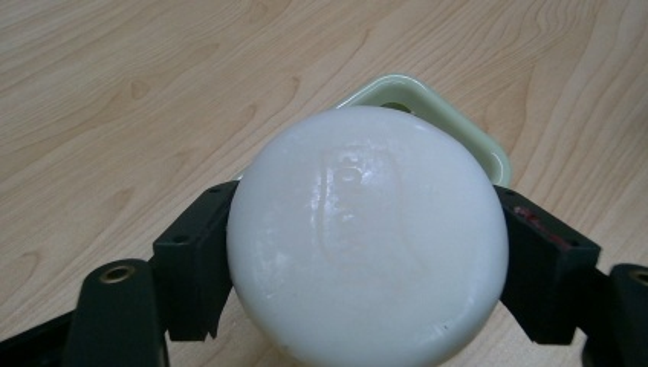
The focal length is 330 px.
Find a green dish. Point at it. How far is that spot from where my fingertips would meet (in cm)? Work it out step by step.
Where the fingertips would meet: at (352, 205), depth ≈ 11.4 cm
Green dish: at (482, 144), depth ≈ 15.7 cm
Forward = object depth - fingertip depth = 15.7 - 11.4 = 4.3 cm
Right of the fingertips ≈ 6.5 cm
Down from the fingertips ≈ -2.6 cm
Straight-line distance = √(forward² + right² + down²) = √(4.3² + 6.5² + (-2.6)²) = 8.2 cm
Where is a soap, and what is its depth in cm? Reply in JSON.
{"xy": [367, 236], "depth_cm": 6.9}
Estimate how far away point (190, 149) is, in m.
0.188
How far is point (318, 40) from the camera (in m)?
0.225
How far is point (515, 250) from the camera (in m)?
0.077
